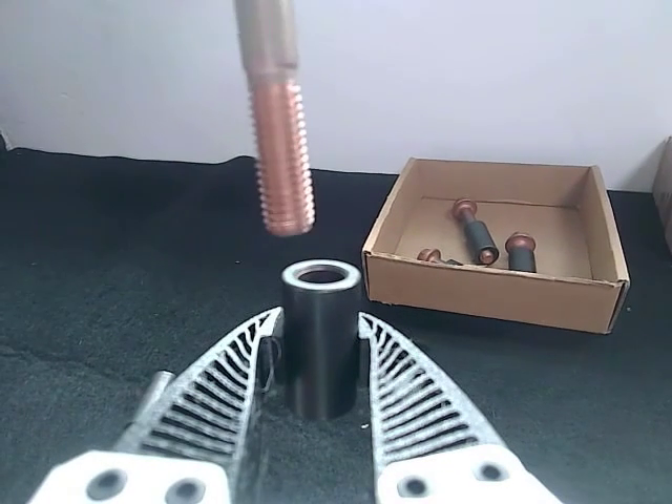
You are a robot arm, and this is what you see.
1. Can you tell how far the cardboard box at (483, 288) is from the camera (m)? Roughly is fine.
Approximately 0.29 m.
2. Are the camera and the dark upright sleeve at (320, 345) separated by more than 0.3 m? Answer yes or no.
No.
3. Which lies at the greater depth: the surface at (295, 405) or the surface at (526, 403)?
The surface at (526, 403).
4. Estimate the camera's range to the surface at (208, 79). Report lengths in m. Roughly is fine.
Approximately 0.48 m.
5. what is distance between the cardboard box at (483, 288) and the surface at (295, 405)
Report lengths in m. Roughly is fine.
Approximately 0.19 m.
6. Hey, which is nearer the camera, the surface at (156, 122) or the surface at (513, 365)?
The surface at (513, 365).
